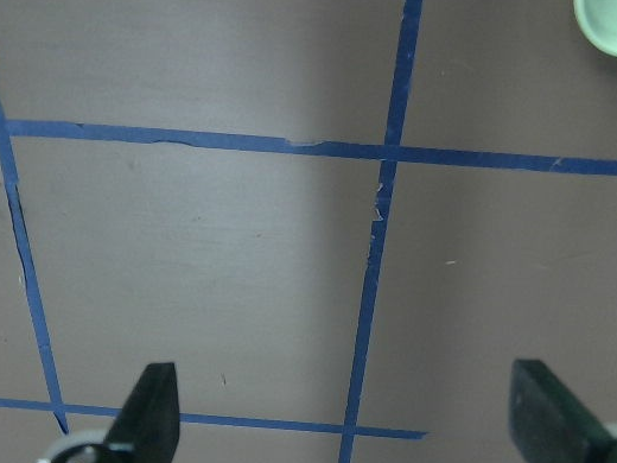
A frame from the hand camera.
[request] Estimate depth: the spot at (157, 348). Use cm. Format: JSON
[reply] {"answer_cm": 41.4}
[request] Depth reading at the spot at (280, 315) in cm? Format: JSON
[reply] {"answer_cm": 39.5}
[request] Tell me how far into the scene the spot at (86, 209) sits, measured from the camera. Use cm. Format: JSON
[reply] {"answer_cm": 36.1}
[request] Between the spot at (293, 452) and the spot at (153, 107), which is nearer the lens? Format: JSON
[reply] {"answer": "spot at (153, 107)"}
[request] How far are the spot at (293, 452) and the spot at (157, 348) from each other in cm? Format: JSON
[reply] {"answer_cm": 14.8}
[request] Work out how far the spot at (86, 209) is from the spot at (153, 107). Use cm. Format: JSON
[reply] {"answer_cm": 8.6}
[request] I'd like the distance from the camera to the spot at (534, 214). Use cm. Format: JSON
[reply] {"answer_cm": 35.2}
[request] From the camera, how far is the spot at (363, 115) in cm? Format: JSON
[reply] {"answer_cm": 32.6}
